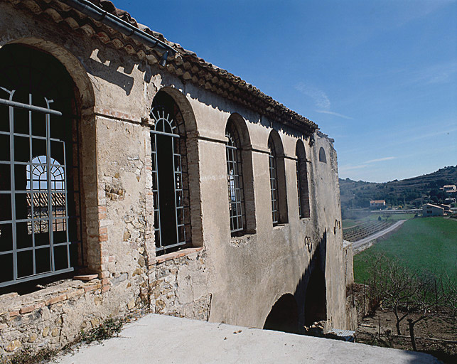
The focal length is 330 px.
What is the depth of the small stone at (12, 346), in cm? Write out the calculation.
Endpoints: (7, 351), (19, 340)
Actual span ~ 15.1 cm
Apparent span = sqrt((19 - 7)**2 + (351 - 340)**2) = 16 px
Depth = focal length * actual span / apparent span = 330 * 15.1 / 16 = 311.4 cm
